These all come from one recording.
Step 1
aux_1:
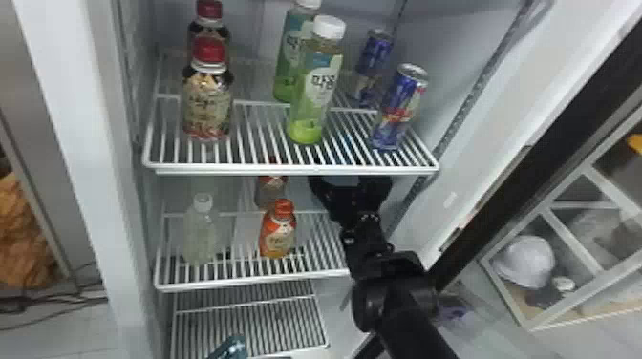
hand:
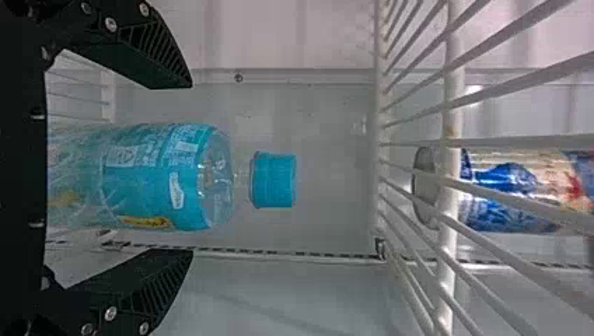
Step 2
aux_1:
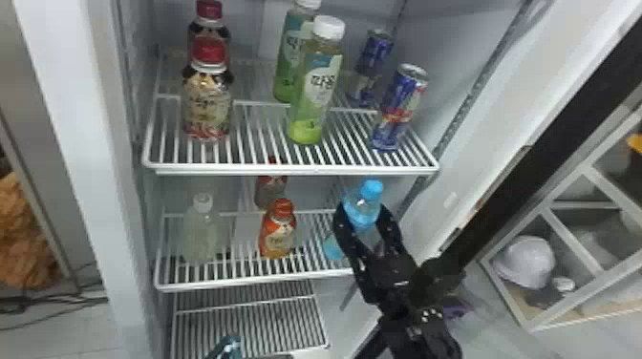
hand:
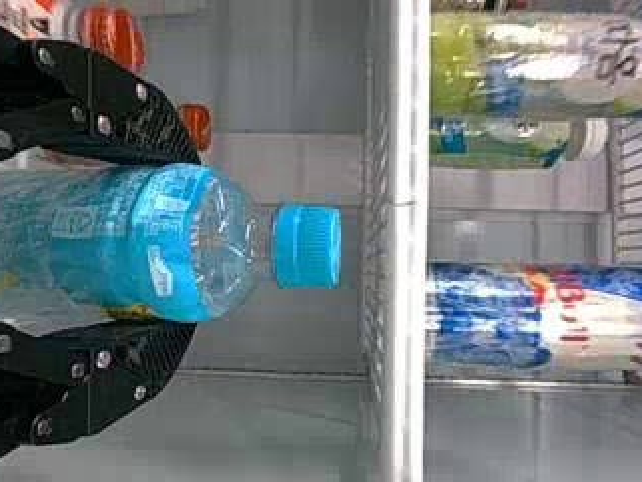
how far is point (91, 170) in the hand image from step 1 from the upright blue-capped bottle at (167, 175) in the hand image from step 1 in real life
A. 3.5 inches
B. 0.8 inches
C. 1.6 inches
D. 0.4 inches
C
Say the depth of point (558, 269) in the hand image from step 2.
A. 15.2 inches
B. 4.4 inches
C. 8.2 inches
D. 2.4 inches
C
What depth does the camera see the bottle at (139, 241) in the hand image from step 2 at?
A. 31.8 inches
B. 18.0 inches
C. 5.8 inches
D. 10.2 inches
C
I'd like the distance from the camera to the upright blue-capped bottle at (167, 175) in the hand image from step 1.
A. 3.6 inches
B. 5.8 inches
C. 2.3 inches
B
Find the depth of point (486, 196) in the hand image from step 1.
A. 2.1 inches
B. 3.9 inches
B
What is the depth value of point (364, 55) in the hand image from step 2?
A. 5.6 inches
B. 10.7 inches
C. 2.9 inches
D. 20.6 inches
D
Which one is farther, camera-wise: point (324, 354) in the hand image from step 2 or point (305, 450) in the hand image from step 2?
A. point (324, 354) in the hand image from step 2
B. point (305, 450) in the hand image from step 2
A
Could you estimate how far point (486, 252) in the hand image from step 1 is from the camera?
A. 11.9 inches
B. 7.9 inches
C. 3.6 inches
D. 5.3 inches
A
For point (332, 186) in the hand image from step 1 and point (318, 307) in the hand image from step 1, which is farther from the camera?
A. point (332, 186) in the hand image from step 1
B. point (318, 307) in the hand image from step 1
A
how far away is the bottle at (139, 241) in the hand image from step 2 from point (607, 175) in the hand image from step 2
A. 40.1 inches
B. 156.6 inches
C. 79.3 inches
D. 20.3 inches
D
